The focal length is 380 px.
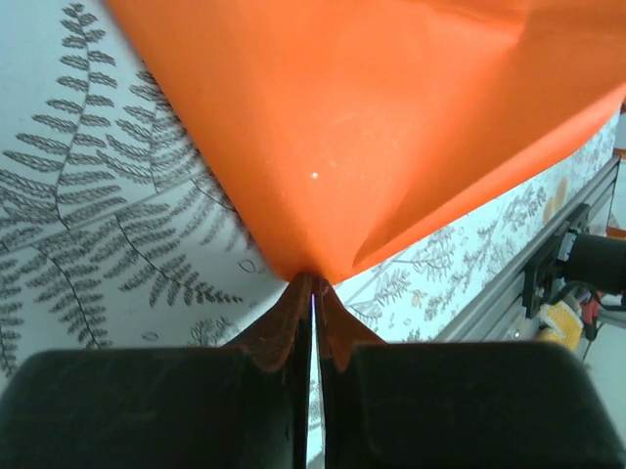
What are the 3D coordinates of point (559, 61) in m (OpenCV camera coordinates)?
(0.133, -0.092, 0.201)

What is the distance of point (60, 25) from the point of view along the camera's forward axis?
0.088 meters

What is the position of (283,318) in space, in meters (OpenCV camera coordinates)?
(-0.007, 0.022, 0.101)

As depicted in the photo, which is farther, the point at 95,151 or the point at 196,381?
the point at 95,151

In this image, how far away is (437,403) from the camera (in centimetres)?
3.0

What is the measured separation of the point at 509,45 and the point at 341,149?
118 mm

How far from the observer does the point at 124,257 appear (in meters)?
0.110

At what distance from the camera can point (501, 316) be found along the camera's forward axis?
0.364m

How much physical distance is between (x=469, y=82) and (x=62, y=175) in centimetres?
17.8

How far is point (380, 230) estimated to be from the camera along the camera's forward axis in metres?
0.167

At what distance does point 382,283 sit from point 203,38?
0.147 meters

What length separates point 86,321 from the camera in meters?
0.106

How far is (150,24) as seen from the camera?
9.8 centimetres

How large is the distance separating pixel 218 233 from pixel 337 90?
69 mm

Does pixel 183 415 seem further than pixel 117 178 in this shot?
No

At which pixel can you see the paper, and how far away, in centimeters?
(391, 127), 16.5 centimeters

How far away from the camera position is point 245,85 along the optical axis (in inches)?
4.60

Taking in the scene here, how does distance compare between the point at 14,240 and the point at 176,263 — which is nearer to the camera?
the point at 14,240
